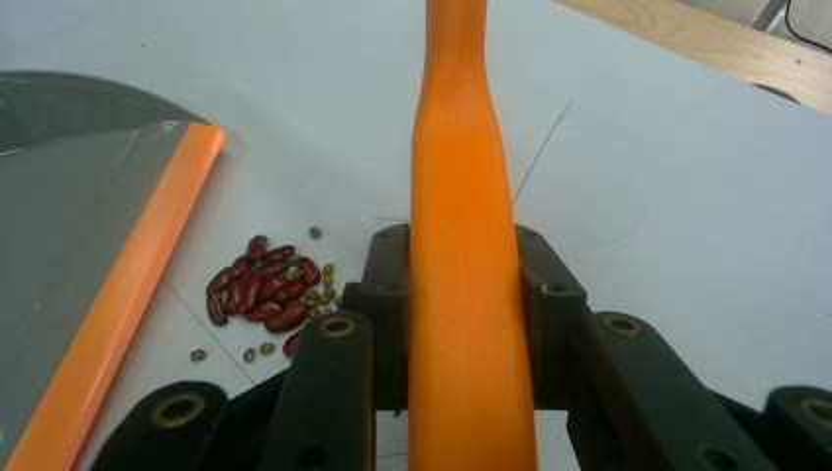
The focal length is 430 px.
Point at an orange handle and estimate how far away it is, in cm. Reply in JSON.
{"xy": [469, 397], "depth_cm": 7.3}
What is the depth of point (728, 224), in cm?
19.6
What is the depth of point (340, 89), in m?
0.25
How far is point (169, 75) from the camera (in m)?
0.26
